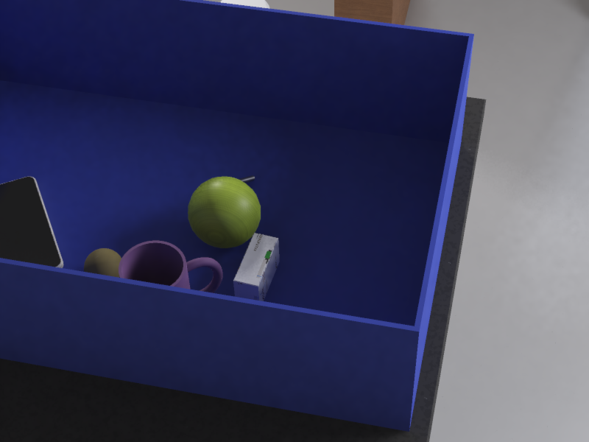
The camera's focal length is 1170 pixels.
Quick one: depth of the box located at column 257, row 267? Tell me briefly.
Approximately 4.0 ft.
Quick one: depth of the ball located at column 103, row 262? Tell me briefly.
Approximately 4.1 ft.
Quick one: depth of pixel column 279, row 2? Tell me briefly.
Approximately 9.3 ft.
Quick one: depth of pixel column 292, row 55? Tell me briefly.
Approximately 4.4 ft.
